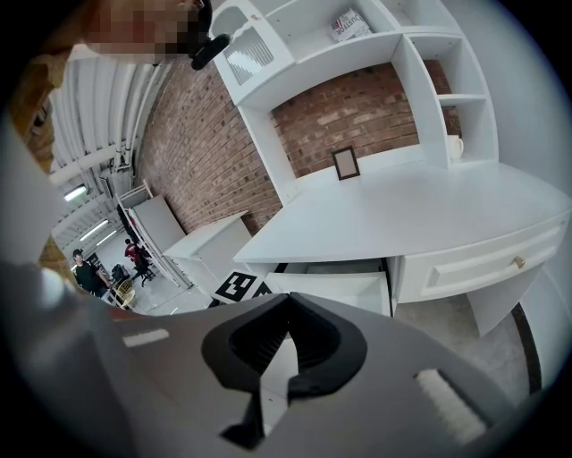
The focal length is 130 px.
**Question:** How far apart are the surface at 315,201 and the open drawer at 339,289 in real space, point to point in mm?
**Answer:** 317

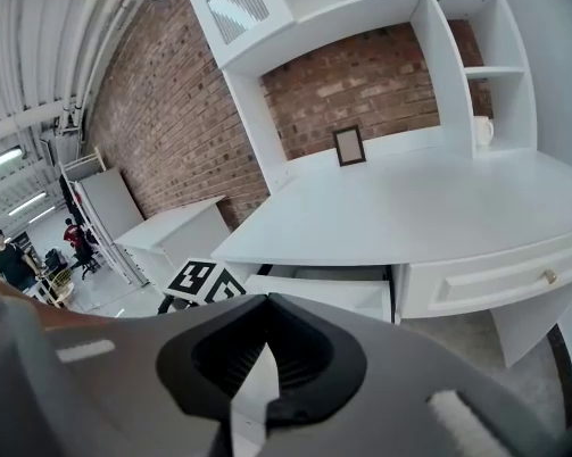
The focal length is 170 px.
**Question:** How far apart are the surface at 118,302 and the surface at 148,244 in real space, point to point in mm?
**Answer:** 1884

